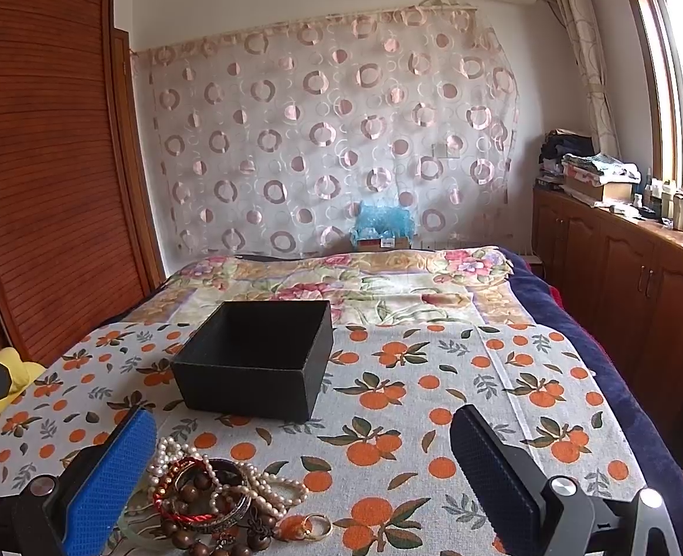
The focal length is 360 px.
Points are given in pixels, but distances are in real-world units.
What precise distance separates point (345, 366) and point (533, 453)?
0.207 metres

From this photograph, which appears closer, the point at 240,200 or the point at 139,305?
the point at 139,305

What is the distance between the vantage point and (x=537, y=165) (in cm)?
195.2

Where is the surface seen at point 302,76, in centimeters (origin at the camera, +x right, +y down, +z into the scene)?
(-19.7, -119.4, 188.6)

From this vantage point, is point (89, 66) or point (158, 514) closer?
point (158, 514)

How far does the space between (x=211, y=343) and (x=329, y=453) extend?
0.183m

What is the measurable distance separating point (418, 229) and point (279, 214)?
2.819 feet

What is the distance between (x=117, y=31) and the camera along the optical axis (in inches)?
61.08

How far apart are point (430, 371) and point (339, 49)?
6.727 ft

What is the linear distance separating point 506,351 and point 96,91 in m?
1.483

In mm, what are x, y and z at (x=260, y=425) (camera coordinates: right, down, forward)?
(-70, 128, 292)

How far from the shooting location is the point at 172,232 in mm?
2262

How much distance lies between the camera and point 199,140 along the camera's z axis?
6.692ft

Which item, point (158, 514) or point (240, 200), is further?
point (240, 200)

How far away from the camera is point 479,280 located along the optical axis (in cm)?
126.5

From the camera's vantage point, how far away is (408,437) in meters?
0.270

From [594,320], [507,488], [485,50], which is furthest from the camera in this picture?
[485,50]

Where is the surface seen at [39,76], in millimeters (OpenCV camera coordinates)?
(-914, -678, 699)

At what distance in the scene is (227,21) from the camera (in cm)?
177.6

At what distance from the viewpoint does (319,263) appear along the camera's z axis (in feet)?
4.896

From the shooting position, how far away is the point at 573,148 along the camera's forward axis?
1.649 meters

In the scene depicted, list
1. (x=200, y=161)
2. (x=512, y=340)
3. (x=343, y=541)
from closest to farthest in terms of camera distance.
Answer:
1. (x=343, y=541)
2. (x=512, y=340)
3. (x=200, y=161)

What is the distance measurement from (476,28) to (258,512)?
239.6 centimetres
